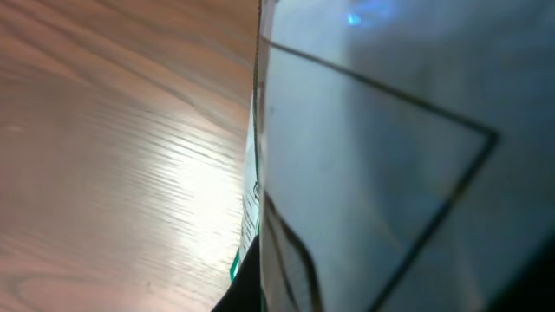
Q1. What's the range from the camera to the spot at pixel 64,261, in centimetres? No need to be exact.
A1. Depth: 25cm.

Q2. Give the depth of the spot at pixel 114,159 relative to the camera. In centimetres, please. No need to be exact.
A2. Somewhere near 21cm.

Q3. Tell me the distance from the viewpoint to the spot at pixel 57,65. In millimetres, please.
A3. About 189mm.

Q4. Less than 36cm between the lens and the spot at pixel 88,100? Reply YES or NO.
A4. YES.

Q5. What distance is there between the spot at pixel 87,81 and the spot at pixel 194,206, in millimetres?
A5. They're about 115mm apart.

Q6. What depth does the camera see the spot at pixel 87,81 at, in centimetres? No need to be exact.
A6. Depth: 19cm.

